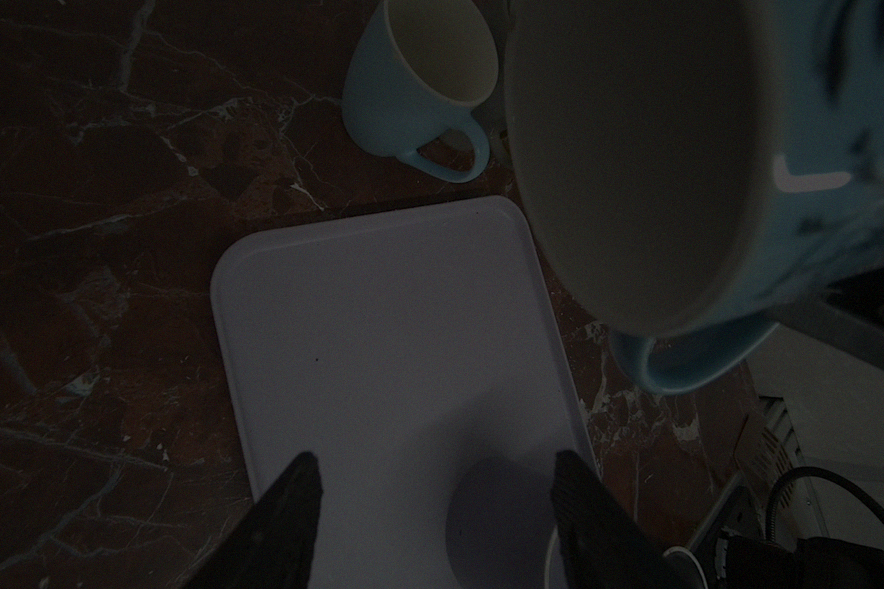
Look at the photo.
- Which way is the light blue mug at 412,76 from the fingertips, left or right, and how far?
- left: 1.1 cm
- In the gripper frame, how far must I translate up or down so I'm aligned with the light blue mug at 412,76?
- up: 7.0 cm
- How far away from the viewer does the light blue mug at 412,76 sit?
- approx. 21.8 cm
